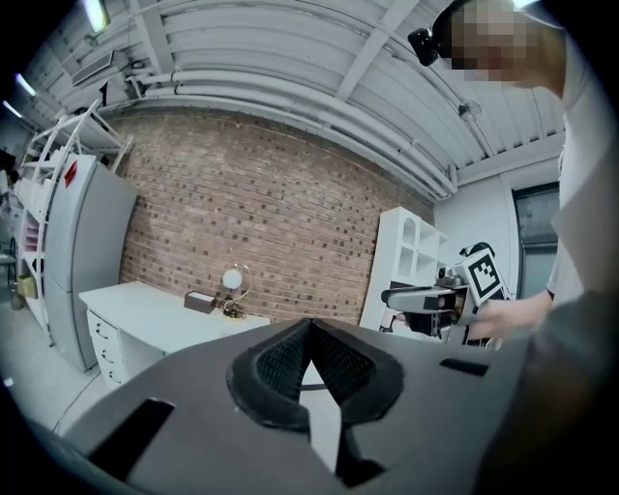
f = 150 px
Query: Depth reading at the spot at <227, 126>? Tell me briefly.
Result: 105.4 centimeters, roughly.
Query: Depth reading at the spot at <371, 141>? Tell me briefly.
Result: 120.1 centimeters, roughly.
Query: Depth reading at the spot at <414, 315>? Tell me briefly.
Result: 21.1 centimeters, roughly.
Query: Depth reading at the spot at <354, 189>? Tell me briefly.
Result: 141.2 centimeters, roughly.
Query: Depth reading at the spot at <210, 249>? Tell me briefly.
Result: 100.1 centimeters, roughly.
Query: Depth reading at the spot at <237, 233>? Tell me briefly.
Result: 107.0 centimeters, roughly.
